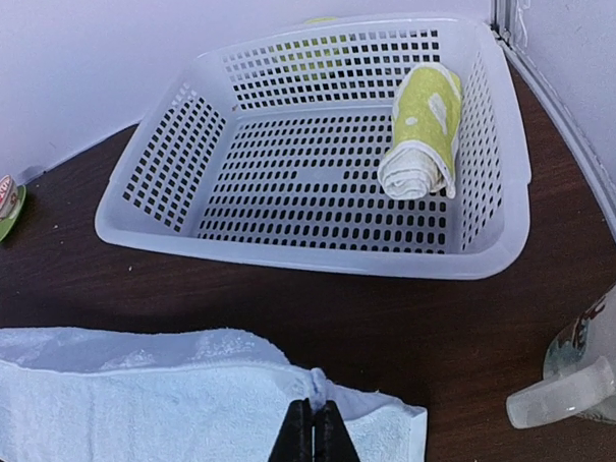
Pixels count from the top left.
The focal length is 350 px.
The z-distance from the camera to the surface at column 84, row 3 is 0.358 metres.
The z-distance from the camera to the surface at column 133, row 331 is 0.338 metres.
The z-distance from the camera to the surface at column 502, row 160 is 0.188 metres.
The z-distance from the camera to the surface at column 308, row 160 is 0.367 metres.
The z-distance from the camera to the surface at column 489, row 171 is 0.216 metres.
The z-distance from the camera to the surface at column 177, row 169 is 0.366 metres.
